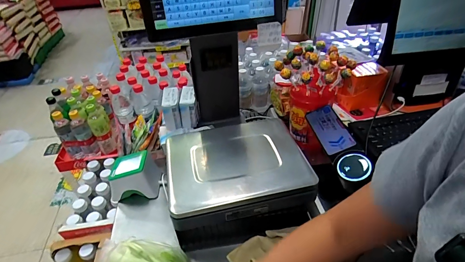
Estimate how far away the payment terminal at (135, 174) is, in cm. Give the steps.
Edges: (146, 150), (146, 198)
Physical size across the line of sight ≈ 13.8 cm
Size in the image = 198 - 150 = 48 px
Focal length ≈ 270 px
Distance = focal length · physical size / size in the image = 270 · 13.8 / 48 = 77.6 cm
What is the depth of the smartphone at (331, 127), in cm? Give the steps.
Edges: (318, 108), (344, 150)
Physical size across the line of sight ≈ 12.6 cm
Size in the image = √((344 - 318)² + (150 - 108)²) = 49 px
Distance = focal length · physical size / size in the image = 270 · 12.6 / 49 = 69.4 cm
